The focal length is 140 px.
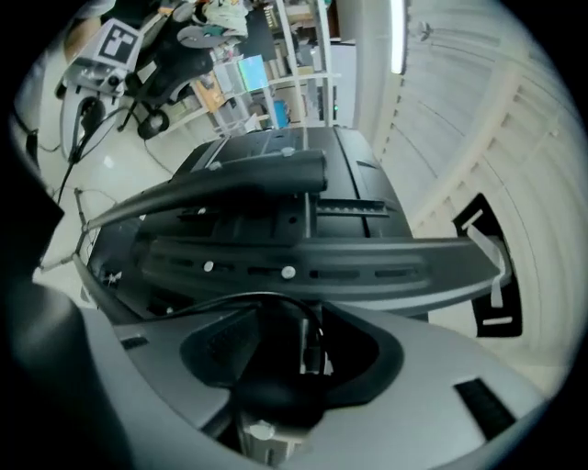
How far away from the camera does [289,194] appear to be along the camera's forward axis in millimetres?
155

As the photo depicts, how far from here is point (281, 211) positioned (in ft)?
0.533

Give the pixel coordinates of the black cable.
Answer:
(230, 298)

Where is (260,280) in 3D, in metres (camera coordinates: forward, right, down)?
(0.121, -0.030, 0.044)

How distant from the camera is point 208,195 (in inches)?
6.03

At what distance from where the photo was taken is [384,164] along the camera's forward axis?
7.279ft

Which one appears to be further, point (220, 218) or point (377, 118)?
point (377, 118)

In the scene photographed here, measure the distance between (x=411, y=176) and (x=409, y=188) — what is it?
0.580 feet

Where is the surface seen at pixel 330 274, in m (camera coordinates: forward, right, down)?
(0.116, 0.032, 0.036)

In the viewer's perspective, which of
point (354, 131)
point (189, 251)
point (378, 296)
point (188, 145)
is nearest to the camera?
point (378, 296)

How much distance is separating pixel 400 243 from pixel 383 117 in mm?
2935

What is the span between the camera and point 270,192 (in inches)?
5.93

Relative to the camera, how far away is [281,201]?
170mm

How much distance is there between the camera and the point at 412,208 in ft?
5.204

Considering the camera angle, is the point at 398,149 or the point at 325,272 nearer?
the point at 325,272

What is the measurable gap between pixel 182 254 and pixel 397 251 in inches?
9.54

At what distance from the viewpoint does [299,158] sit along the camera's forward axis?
13.2cm

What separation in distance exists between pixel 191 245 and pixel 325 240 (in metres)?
0.162
